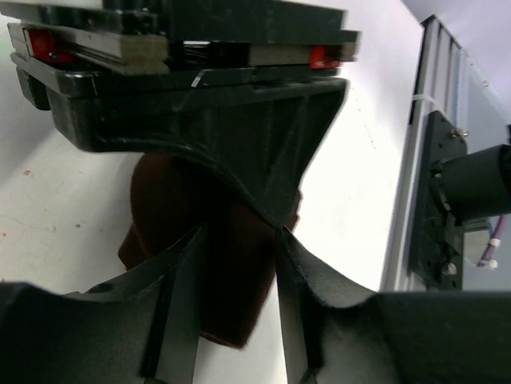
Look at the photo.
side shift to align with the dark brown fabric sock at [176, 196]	Left: 0.03 metres
